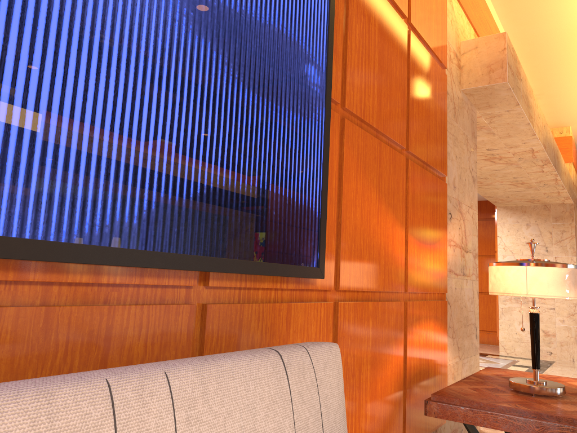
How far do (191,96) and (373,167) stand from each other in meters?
1.30

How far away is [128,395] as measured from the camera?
34.8 inches

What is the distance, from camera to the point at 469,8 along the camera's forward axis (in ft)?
14.5

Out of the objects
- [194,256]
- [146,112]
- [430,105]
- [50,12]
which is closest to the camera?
[50,12]

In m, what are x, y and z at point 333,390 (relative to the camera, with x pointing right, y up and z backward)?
(0.13, -0.56, -1.43)

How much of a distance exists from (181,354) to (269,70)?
92cm

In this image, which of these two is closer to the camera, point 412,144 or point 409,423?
point 409,423

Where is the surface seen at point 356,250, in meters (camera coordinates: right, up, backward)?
(0.31, -0.24, -2.24)

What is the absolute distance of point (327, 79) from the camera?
1966 millimetres

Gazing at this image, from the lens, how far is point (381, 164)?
2.52m

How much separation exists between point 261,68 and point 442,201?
2120mm

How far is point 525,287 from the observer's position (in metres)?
2.52

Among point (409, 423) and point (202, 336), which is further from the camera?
point (409, 423)

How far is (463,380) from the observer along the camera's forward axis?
2.88 meters

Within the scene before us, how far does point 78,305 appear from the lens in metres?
1.09

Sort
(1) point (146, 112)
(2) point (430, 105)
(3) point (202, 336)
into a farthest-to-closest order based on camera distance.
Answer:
(2) point (430, 105)
(3) point (202, 336)
(1) point (146, 112)

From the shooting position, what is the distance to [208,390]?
3.40 ft

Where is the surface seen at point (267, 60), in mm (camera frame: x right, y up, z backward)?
(-69, 447, -1642)

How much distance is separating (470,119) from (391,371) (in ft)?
8.58

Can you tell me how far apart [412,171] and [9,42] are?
2332mm

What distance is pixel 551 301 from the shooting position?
29.1ft

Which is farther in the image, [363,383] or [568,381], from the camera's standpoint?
[568,381]

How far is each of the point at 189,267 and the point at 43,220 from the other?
0.41 m
